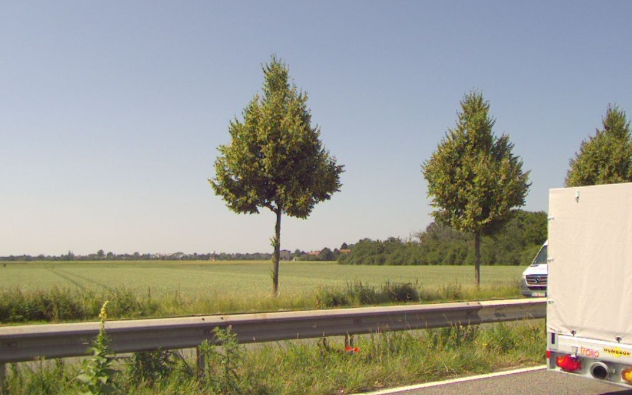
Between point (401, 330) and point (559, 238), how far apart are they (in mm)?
3139

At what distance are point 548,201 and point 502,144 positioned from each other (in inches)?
1043

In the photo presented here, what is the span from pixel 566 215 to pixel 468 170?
24.8 m

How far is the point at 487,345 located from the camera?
300 inches

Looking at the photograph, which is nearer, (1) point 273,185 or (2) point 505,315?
(2) point 505,315

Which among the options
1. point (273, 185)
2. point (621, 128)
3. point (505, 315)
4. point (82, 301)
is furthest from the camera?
point (621, 128)

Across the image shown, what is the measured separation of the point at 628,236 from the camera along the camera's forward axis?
5.33 meters

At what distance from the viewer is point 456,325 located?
311 inches

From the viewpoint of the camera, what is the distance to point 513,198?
3099 centimetres

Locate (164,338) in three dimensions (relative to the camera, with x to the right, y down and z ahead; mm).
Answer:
(-1549, 1382, 5757)

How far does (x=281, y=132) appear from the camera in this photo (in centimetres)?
2207

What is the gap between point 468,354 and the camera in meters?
7.18

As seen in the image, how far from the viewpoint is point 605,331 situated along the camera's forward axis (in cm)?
544

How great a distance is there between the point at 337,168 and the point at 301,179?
2566 mm

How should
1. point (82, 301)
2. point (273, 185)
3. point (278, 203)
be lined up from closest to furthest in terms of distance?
point (82, 301) < point (273, 185) < point (278, 203)

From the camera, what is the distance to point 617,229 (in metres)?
5.42

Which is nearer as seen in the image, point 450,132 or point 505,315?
point 505,315

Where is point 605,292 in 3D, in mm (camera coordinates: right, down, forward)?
(2646, 844, 5480)

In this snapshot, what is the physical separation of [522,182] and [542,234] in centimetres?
2630

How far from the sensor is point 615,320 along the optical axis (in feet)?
17.5

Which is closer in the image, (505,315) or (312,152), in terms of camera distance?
(505,315)

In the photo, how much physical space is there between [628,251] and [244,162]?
17.8 metres

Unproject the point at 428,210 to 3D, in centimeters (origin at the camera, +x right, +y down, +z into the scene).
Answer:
(579, 68, 3063)
